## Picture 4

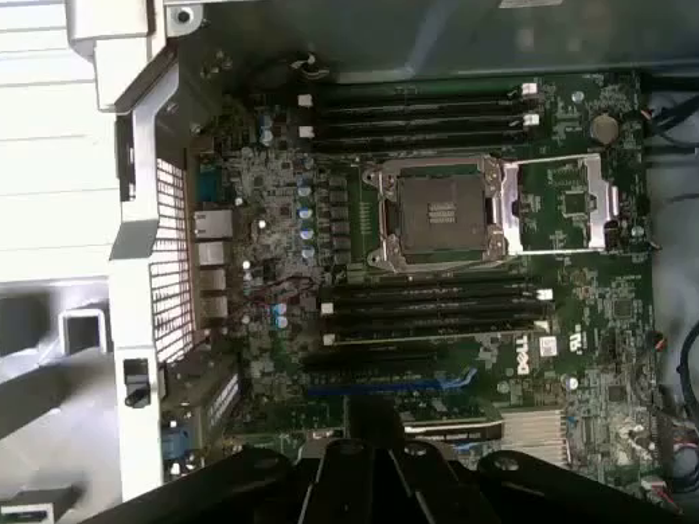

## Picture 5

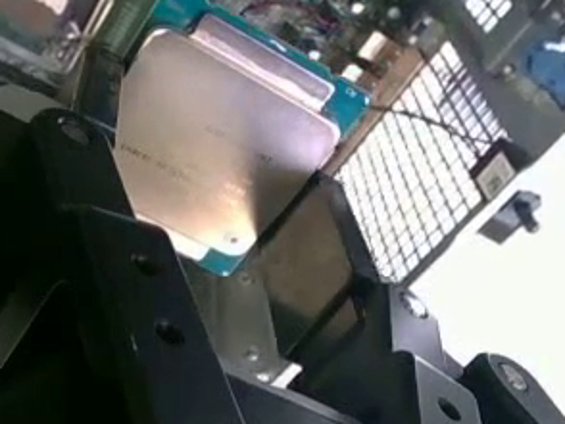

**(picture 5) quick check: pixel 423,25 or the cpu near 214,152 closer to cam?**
the cpu near 214,152

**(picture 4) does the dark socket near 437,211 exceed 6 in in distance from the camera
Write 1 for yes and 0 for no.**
1

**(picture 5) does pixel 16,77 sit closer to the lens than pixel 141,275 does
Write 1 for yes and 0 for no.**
0

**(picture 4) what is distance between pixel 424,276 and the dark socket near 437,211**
1.7 in

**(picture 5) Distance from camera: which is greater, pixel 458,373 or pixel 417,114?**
pixel 417,114

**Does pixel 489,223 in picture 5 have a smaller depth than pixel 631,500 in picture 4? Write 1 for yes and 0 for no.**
0

